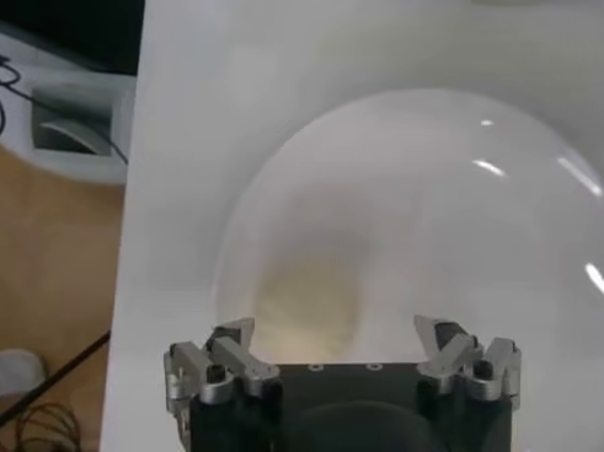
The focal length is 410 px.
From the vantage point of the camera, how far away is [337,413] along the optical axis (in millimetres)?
131

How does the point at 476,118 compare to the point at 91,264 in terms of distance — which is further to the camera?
the point at 91,264

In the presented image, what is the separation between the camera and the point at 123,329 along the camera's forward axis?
12.85 inches

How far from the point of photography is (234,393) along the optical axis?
0.479 feet

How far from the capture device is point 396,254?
12.21 inches

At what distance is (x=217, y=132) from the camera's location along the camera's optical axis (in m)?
0.32

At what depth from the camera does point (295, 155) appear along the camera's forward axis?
29.8cm

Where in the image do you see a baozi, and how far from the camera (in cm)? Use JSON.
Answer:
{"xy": [308, 288], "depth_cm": 31.3}

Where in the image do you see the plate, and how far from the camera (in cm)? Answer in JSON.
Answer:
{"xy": [498, 296], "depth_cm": 30.6}

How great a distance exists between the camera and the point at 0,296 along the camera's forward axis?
1135 mm

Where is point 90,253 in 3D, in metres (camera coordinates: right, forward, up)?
(-0.569, 1.116, -0.075)

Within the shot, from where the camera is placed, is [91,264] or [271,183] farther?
[91,264]

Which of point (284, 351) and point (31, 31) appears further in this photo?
point (31, 31)

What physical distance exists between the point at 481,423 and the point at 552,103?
273mm

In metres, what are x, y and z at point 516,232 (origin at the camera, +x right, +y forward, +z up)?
(0.163, 0.303, -0.005)

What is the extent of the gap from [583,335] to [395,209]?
6.86 inches

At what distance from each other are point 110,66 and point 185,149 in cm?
62.1

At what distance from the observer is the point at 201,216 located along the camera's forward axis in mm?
322

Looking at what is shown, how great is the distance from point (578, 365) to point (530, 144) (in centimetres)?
17.3
